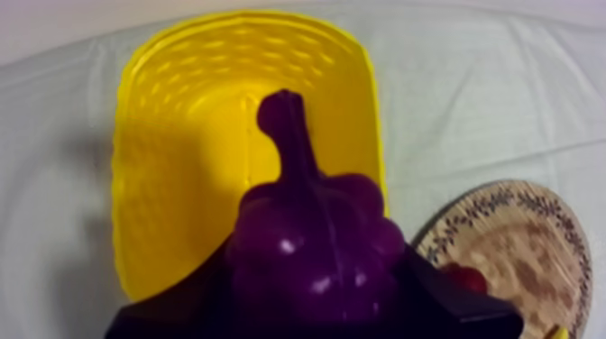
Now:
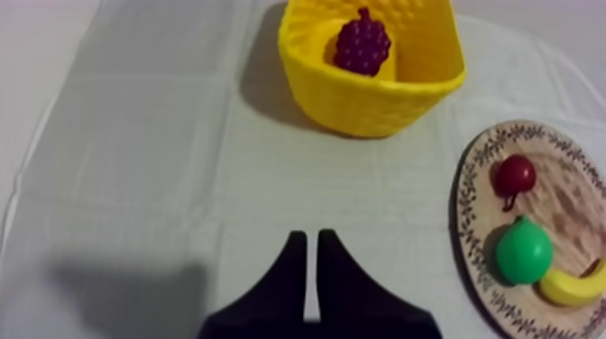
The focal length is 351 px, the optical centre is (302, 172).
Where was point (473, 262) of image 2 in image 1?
out of view
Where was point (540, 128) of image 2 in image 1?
[507, 191]
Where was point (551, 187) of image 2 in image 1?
[511, 265]
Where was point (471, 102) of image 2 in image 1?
[415, 177]
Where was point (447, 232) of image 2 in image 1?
out of view
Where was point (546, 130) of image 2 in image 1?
[515, 190]
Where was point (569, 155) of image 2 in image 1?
[541, 213]
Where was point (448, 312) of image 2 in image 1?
out of view
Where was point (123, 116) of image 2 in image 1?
[28, 294]
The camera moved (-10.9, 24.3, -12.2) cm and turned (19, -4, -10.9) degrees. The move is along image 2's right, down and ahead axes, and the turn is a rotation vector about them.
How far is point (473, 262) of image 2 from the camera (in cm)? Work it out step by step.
Same point in image 1: out of view, so can't triangulate
Depth ~ 33.1 cm
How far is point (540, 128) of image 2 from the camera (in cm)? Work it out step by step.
Same point in image 1: (507, 191)
Lens distortion: too large to triangulate
Depth ~ 42.5 cm
